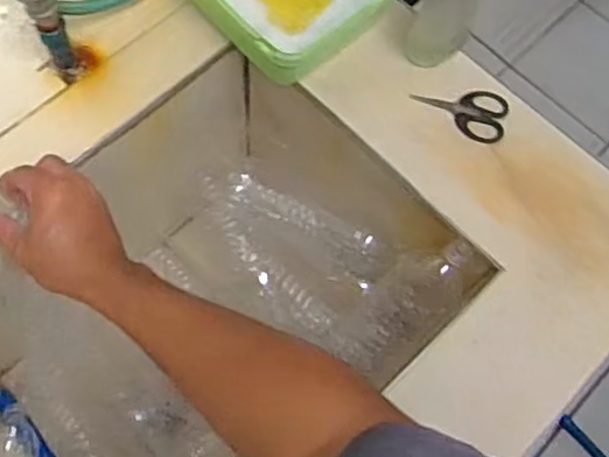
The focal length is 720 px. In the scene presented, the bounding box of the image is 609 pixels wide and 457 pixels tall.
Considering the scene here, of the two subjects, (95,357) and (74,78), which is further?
(95,357)

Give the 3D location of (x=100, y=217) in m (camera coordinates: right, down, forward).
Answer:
(-0.163, -0.009, 0.565)

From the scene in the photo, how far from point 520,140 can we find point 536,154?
0.023m

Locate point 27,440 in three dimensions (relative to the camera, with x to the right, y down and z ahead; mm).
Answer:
(-395, 300, 1014)

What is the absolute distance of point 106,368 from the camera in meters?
0.987

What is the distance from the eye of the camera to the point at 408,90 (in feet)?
2.765

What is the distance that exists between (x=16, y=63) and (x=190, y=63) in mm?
204

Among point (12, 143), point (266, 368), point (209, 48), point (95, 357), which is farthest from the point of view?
point (95, 357)

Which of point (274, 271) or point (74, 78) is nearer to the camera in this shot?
point (74, 78)

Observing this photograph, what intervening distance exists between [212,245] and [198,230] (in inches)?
2.18

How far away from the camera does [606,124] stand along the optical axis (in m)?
2.400

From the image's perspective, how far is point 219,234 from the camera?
1.041 metres

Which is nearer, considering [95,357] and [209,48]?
[209,48]

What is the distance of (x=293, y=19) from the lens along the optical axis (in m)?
0.832

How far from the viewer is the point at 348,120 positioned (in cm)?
81.8

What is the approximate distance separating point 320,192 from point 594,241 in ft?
1.241

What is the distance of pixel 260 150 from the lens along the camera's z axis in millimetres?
1103

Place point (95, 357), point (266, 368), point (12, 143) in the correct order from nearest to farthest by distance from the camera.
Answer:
point (266, 368)
point (12, 143)
point (95, 357)

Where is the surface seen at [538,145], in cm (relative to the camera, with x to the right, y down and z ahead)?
(26.9, -9.8, 84.6)

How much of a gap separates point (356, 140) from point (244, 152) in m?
0.345

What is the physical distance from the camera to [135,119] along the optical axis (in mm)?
819

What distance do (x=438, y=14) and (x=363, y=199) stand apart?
25.1 cm

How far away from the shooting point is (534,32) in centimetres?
216.2
